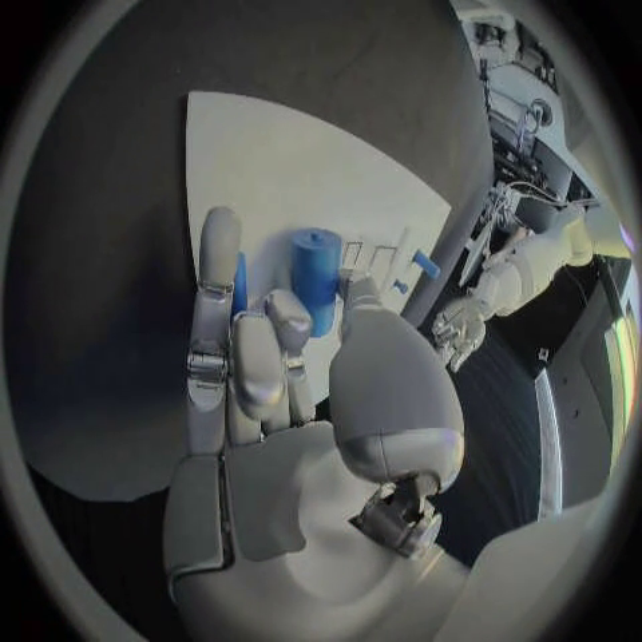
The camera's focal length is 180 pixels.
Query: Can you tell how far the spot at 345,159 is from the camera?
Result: 10.3 cm
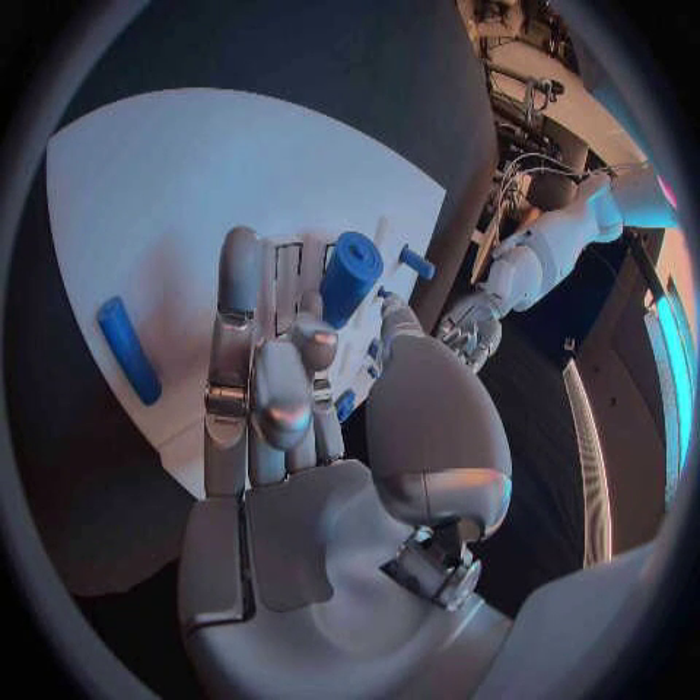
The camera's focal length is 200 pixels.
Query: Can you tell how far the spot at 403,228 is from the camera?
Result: 20.7 cm
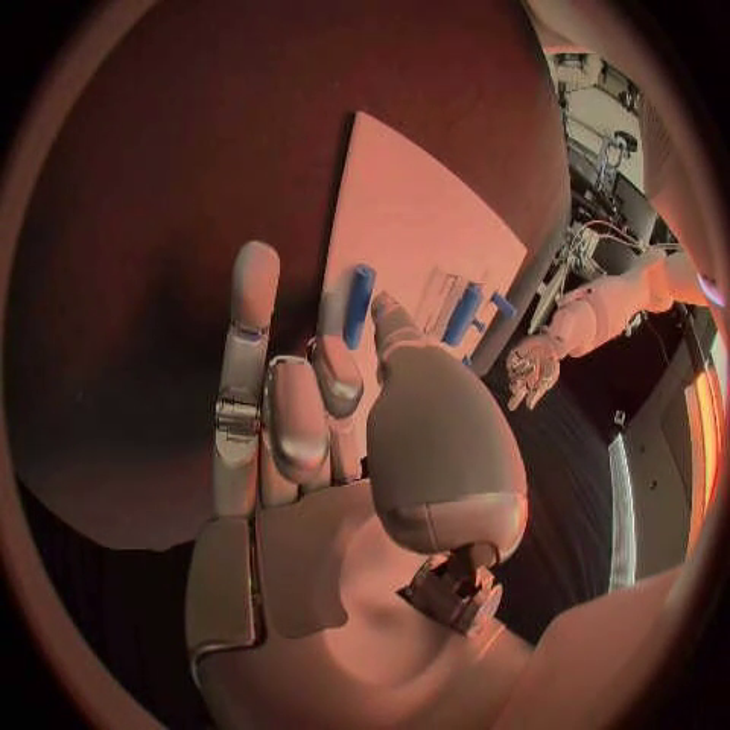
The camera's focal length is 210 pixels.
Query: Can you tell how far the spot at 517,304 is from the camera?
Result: 48.1 cm
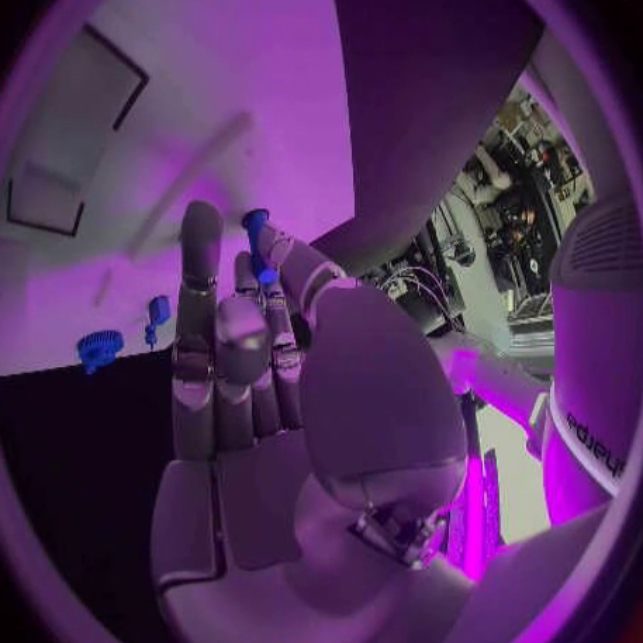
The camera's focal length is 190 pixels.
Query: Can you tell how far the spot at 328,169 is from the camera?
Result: 12.4 cm
